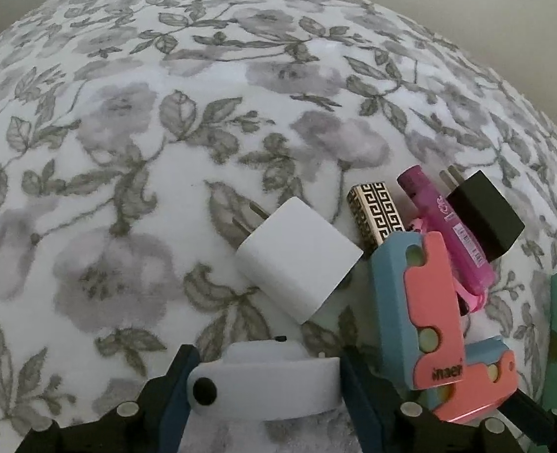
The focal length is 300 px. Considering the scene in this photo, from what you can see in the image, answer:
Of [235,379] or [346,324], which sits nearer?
[235,379]

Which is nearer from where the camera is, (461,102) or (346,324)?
(346,324)

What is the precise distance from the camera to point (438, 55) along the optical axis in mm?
296

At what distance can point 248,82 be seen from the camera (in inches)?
8.14

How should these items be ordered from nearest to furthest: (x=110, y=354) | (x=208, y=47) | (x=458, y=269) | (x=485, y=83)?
(x=110, y=354) < (x=458, y=269) < (x=208, y=47) < (x=485, y=83)

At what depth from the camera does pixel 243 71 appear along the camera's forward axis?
0.211m

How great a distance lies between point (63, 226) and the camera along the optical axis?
14.4cm

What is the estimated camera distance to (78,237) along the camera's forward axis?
0.466ft

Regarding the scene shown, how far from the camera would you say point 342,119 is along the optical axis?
20.3 cm

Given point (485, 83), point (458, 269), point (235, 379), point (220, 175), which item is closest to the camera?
point (235, 379)

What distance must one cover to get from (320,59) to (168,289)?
0.740ft

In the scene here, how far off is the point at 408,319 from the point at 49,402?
0.587 ft

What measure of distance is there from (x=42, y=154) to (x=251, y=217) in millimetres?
163

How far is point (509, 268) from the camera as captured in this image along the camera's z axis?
0.571 feet

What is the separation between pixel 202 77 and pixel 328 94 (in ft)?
0.310

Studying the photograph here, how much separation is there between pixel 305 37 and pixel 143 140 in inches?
7.52

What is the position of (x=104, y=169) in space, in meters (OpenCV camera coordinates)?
(-0.107, -0.040, 0.163)

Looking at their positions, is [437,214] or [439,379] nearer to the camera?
[439,379]

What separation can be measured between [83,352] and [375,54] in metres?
0.339

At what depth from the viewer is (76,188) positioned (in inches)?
6.10

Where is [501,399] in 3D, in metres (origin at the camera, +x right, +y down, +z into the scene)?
(0.130, 0.091, 0.114)

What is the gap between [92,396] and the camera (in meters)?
0.108

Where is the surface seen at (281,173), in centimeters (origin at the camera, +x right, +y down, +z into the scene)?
(0.2, -3.1, 17.5)
